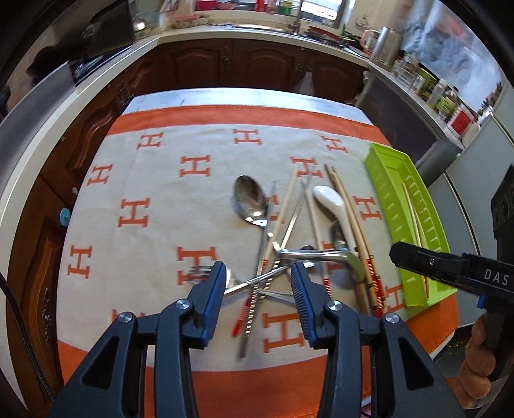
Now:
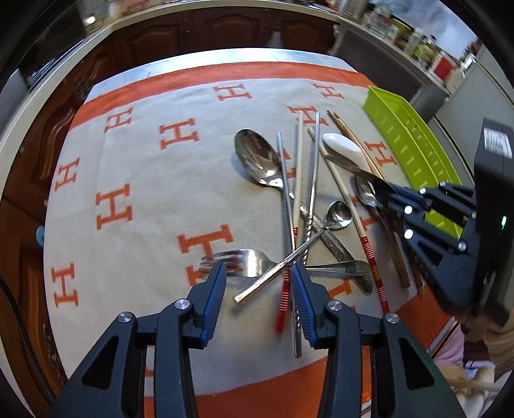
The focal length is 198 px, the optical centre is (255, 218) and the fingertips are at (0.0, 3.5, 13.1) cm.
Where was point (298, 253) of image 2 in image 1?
[262, 279]
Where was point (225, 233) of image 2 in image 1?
[212, 253]
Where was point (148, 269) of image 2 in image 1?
[150, 266]
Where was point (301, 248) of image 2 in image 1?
[265, 276]
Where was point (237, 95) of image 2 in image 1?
[250, 140]
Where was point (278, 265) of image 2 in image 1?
[244, 284]
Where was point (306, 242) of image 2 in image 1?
[271, 272]
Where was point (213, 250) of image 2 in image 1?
[200, 263]
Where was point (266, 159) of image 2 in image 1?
[256, 202]
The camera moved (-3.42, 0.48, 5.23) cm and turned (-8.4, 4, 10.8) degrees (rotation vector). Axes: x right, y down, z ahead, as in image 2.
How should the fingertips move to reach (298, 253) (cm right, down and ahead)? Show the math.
In image 1: (262, 279)
Lens distortion: small
Corrected for the turn = (262, 279) rotated by (8.4, -4, -10.8) degrees = (256, 247)
Shift in x = 256 - 298 = -42 px
Pixels from centre = 256 - 255 = 1 px
Depth = (focal length · move right - pixels from centre · move ahead) / shift = (198 · (-3.42) - 1 · 5.23) / (-42) = (-677.16 - 5.23) / (-42) = -682.39 / (-42) = 16.2 cm
Right of the camera ≈ 3.6 cm
Down from the camera ≈ 3.0 cm
From the fingertips = (right, down, depth) - fingertips = (3.6, 3.0, 16.2) - (0.0, 3.5, 13.1) = (3.6, -0.5, 3.1) cm
If I closed now, would that point be between the fingertips? no
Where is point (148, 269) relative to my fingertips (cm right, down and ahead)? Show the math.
In image 1: (150, 266)
Lens distortion: too large to triangulate
Estimated depth ≈ 15.2 cm
Right of the camera ≈ -9.4 cm
Down from the camera ≈ 4.5 cm
From the fingertips = (right, down, depth) - fingertips = (-9.4, 4.5, 15.2) - (0.0, 3.5, 13.1) = (-9.4, 1.0, 2.1) cm
If I closed now, would that point be between the fingertips? no
